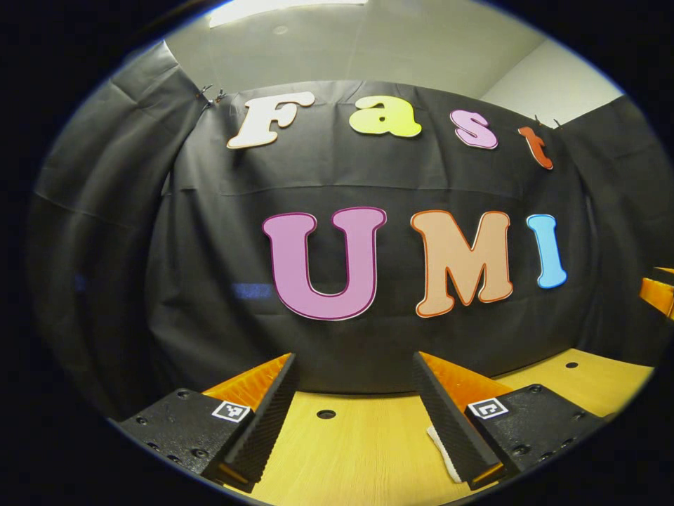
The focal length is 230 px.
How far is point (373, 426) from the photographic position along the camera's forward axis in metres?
0.40

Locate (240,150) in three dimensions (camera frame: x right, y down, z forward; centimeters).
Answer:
(-29.1, -34.1, 55.9)

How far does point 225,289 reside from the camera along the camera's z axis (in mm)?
550

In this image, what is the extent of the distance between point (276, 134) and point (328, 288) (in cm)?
52.3

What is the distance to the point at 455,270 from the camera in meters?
0.52

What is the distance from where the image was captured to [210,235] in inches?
21.38

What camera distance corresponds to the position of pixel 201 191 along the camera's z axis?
1.766 ft

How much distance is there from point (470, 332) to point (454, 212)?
0.38 meters

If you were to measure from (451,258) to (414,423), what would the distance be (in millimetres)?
505

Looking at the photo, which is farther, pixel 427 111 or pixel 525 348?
pixel 427 111

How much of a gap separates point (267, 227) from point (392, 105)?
1.982 feet

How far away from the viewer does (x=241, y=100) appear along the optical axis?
1.855 feet

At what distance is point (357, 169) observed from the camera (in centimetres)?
55.9

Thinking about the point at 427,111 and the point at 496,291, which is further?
the point at 427,111

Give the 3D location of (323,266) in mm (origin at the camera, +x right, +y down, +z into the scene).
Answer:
(-33, 37, 541)

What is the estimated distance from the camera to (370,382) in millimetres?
539

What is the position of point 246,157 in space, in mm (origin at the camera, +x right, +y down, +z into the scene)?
(-268, -313, 559)

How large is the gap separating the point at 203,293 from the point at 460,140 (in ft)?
3.11

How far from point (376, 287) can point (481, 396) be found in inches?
18.33

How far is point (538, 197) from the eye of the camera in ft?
1.77
